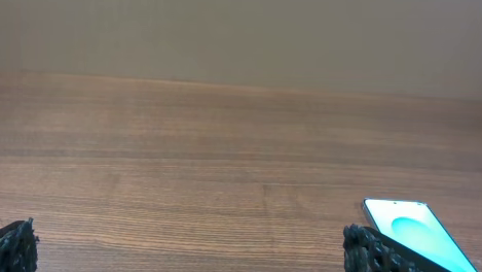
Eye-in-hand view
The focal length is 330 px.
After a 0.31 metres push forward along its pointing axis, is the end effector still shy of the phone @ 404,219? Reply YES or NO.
NO
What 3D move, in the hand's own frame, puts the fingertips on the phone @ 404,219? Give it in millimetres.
right 212 millimetres; down 166 millimetres; forward 190 millimetres
